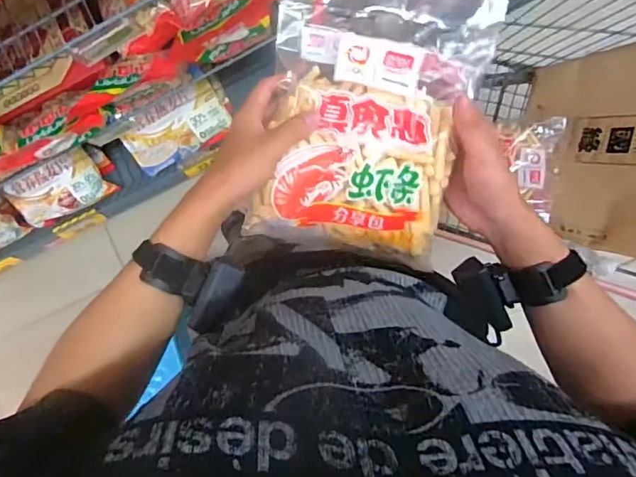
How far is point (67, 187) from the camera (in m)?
1.305
